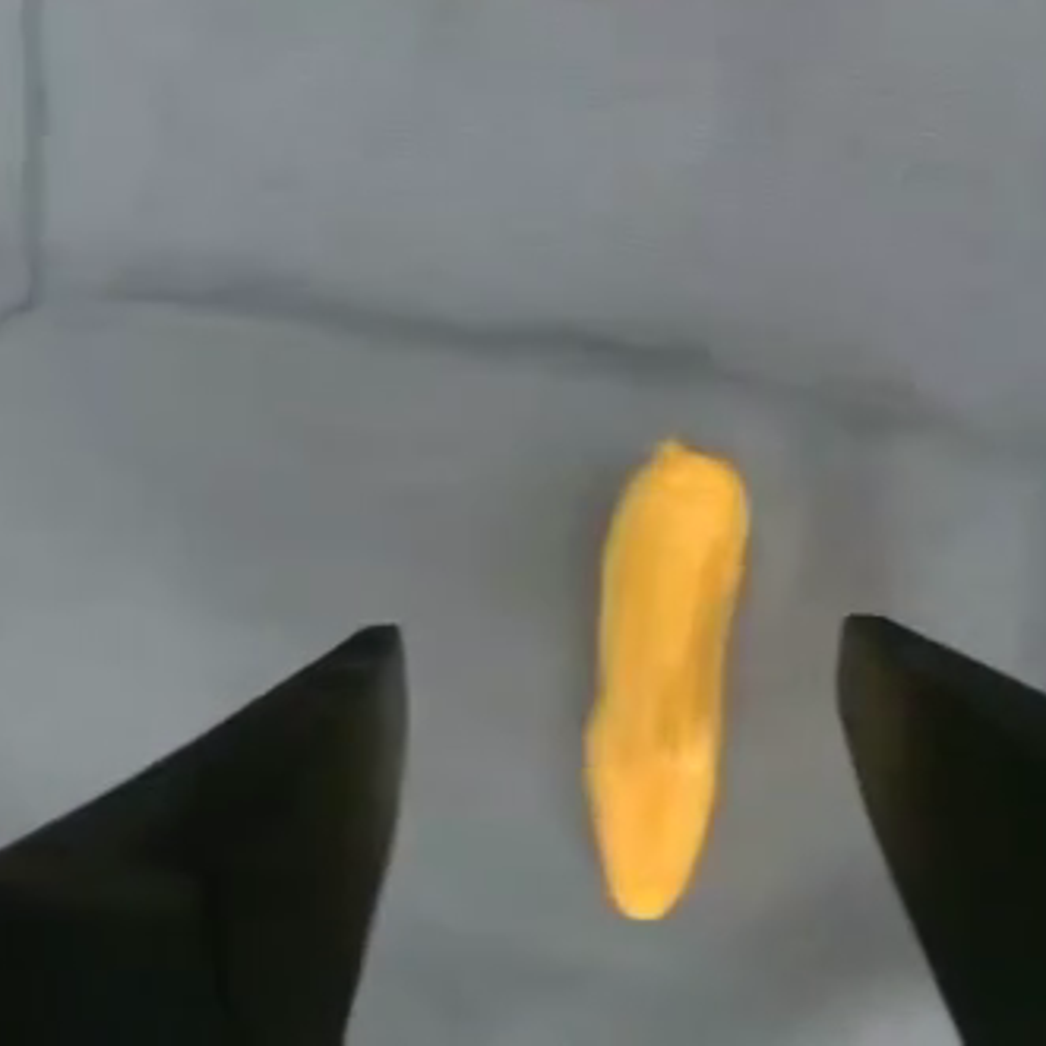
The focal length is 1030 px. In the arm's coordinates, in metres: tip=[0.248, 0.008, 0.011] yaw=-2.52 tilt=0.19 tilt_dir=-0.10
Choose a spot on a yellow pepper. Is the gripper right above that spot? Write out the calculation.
Yellow pepper: at (662, 677)
Spot straight below the gripper: (623, 628)
Gap right in the picture ≈ 0.005 m
Gap up in the picture ≈ -0.006 m
Picture right, in the arm's axes = (cos(yaw), sin(yaw)) = (cos(-2.52), sin(-2.52)) = (-0.813, -0.582)
Picture up, in the arm's axes = (-sin(yaw), cos(yaw)) = (0.582, -0.813)
Move = gap right × picture right + gap up × picture up = 0.005 × (-0.813, -0.582) + (-0.006) × (0.582, -0.813) = (-0.008, 0.002) m
Target = tip + move = (0.248, 0.008) + (-0.008, 0.002) = (0.240, 0.010) m
Distance to move = √((-0.008)² + 0.002²) = 0.008 m
Lined up (within 0.02 m)? 0.008 < 0.02, so yes
